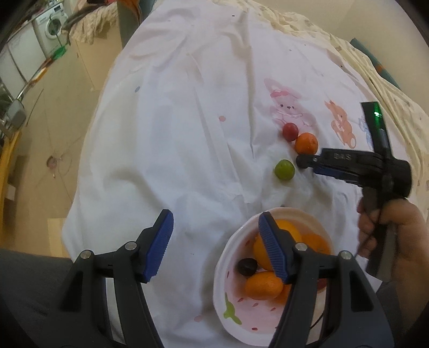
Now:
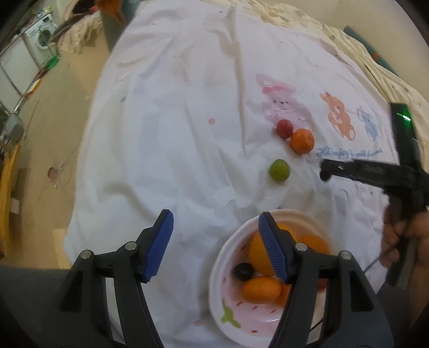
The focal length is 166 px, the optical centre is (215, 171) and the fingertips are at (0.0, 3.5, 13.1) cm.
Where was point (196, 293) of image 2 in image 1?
[199, 287]
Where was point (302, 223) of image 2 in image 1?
[304, 222]
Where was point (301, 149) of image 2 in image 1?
[305, 152]
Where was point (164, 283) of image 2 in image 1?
[167, 275]
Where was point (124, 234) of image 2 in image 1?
[131, 222]
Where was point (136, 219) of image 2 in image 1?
[144, 207]
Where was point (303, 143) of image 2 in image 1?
[307, 146]
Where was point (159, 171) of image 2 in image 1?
[169, 162]
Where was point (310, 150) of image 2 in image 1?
[314, 153]
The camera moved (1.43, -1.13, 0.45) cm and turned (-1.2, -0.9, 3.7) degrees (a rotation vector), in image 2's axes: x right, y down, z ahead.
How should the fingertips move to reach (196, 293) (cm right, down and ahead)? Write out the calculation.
Same point in image 1: (199, 287)
Lens distortion: too large to triangulate
Depth ≈ 14.8 cm
Right of the camera ≈ -2.2 cm
Down from the camera ≈ 13.7 cm
From the fingertips = (right, down, depth) − fingertips = (-2.2, 13.7, 14.8) − (0.0, 3.5, 13.1) = (-2.2, 10.2, 1.7) cm
Between the fingers? no
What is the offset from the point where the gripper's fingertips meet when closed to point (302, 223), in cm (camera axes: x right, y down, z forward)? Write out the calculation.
Same point in image 1: (304, 222)
Lens distortion: large, but it mostly cancels out here
Without the rotation = (304, 222) rotated by (1.2, 0.9, -3.7) degrees = (310, 213)
Disparity in y = 213 − 223 = -10 px
Pixels from centre = 213 − 171 = 42 px
Depth = (focal length × move down − pixels from centre × move ahead) / disparity = (166 × (-1.13) − 42 × 0.45) / (-10) = (-187.58 − 18.9) / (-10) = -206.48 / (-10) = 20.6 cm
Right of the camera ≈ 12.4 cm
Down from the camera ≈ 7.4 cm
From the fingertips = (right, down, depth) − fingertips = (12.4, 7.4, 20.6) − (0.0, 3.5, 13.1) = (12.4, 3.9, 7.5) cm
Between the fingers? no
